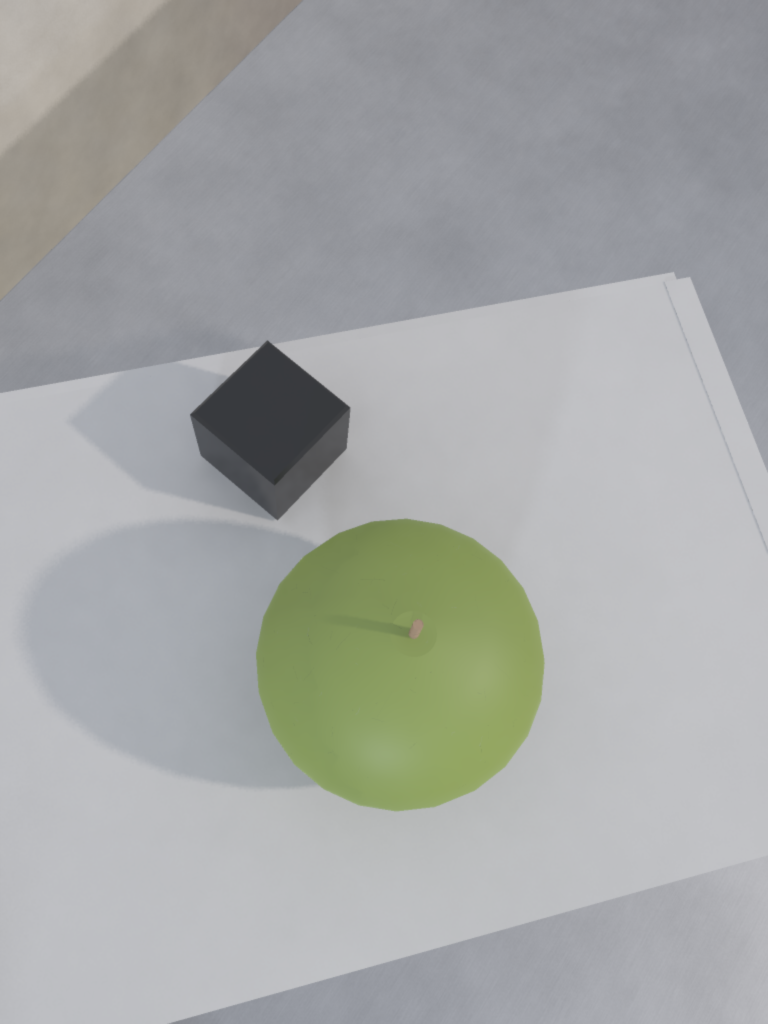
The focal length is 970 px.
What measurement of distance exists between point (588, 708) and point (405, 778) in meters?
0.09

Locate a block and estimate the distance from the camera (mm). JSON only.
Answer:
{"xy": [271, 429], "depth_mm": 292}

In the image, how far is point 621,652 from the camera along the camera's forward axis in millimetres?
313

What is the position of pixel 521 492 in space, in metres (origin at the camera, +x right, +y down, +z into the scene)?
(0.047, -0.007, 0.329)

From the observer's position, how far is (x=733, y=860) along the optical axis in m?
0.29

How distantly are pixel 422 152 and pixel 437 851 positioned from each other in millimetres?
425

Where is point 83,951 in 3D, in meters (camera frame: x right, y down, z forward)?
(-0.084, 0.123, 0.273)

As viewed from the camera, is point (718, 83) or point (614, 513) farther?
point (718, 83)

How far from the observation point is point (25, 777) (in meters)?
0.29

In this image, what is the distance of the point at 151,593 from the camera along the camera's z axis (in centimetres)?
30.8

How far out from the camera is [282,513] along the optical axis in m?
0.32

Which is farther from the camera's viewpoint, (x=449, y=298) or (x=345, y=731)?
(x=449, y=298)

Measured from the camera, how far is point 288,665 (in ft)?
0.80

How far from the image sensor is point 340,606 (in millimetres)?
240

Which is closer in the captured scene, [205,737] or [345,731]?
[345,731]

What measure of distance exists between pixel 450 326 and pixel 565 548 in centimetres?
9.0

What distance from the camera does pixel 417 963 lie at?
430 millimetres

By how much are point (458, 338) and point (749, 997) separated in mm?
324
